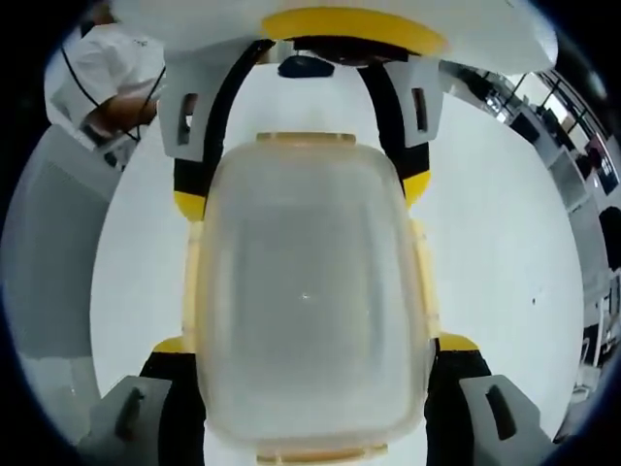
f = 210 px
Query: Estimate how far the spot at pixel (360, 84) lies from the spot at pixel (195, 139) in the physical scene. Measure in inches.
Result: 13.4
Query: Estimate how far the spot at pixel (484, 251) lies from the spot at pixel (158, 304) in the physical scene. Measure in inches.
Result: 13.6
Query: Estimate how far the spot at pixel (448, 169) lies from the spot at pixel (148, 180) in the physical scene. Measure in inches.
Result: 15.2
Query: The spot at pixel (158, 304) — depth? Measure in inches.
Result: 5.4
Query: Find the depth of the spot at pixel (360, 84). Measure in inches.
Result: 11.3
